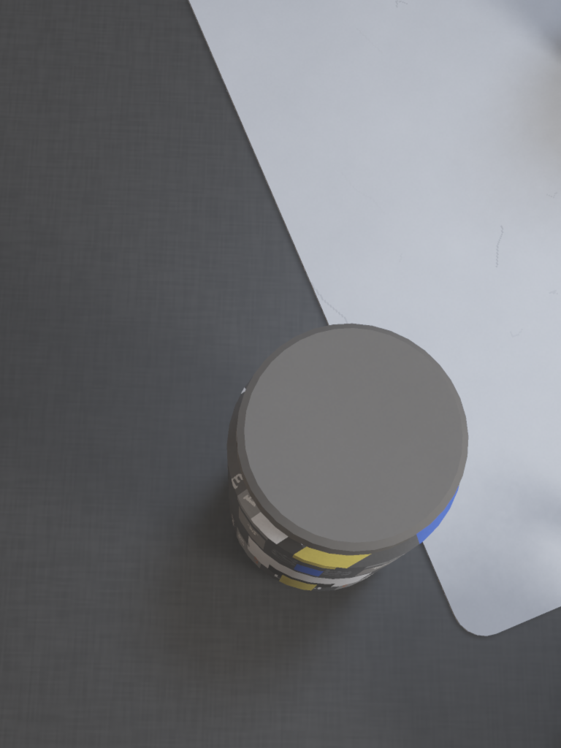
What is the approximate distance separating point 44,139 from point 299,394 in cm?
21.1

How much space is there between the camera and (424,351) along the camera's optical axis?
27.3 cm

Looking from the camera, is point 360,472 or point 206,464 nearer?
point 360,472

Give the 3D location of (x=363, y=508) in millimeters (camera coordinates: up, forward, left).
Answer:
(-34, 260, -21)

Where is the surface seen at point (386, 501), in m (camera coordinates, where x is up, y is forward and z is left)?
(-0.033, 0.260, -0.027)

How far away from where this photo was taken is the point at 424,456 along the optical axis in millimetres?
264

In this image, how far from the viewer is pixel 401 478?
262 mm

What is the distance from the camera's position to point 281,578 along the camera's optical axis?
1.165 feet

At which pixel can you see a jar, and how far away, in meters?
(342, 455), 0.263 meters

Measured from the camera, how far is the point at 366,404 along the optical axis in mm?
267

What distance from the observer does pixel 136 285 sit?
40.4 cm

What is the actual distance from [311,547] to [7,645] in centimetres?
15.3

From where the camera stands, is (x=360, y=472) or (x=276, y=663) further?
(x=276, y=663)

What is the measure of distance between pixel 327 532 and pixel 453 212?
0.659 ft

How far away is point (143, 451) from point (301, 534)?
141 mm

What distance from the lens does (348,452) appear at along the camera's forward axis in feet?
0.864

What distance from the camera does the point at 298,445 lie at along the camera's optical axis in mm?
263

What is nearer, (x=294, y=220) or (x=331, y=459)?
(x=331, y=459)
